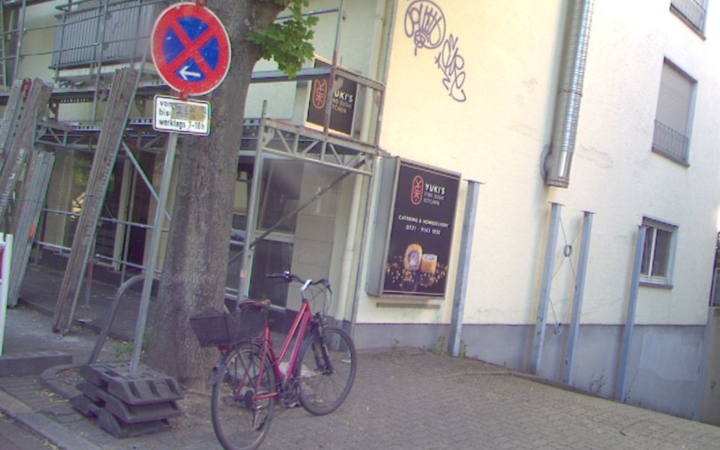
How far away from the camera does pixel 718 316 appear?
17.2 meters

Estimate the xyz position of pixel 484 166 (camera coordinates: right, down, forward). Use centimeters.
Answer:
(177, -79, 1013)

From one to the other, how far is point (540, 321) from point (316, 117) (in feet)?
16.6

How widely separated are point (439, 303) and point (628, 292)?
19.0ft

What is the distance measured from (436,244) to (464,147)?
1.45 metres

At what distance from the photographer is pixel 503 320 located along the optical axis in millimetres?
10802

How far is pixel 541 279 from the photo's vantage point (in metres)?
11.4

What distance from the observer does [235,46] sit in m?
5.55

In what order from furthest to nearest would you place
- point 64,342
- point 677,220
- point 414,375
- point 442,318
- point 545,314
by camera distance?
point 677,220 > point 545,314 > point 442,318 > point 64,342 > point 414,375

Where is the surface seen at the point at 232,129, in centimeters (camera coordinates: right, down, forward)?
(-98, -71, 594)

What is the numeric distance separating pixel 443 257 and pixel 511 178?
2099 millimetres

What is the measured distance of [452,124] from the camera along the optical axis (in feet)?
31.4

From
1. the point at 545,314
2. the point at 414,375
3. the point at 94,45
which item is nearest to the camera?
the point at 414,375

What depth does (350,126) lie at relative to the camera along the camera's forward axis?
8758 millimetres

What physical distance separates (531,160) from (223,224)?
20.2ft

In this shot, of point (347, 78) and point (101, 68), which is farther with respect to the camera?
point (101, 68)

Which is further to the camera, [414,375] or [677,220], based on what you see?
[677,220]

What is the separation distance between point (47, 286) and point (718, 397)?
52.2ft

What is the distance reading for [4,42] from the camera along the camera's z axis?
1630cm

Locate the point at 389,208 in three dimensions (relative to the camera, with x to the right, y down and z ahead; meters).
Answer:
(0.37, -0.18, 8.61)

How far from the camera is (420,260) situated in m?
8.98

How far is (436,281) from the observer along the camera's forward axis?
921 centimetres

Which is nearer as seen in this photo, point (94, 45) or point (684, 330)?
point (94, 45)
